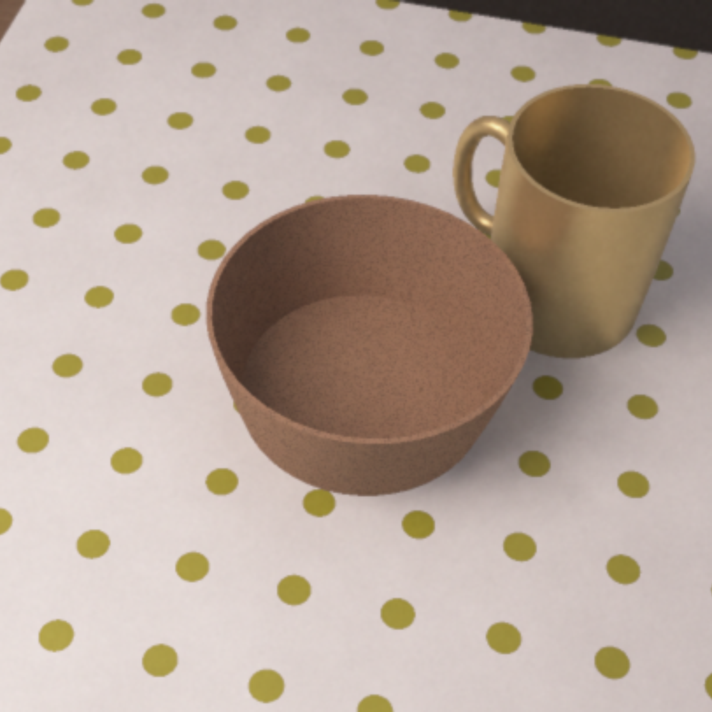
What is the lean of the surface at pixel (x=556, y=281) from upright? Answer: 1 degree
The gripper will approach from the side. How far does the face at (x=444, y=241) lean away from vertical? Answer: 11 degrees
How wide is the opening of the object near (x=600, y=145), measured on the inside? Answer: 3 in
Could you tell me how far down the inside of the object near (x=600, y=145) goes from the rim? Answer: 4 in
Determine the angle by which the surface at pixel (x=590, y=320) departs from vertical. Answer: 2 degrees
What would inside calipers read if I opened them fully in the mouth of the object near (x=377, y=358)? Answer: 6 in
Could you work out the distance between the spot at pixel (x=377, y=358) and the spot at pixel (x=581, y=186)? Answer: 5 in
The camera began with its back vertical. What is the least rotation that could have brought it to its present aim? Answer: 51 degrees
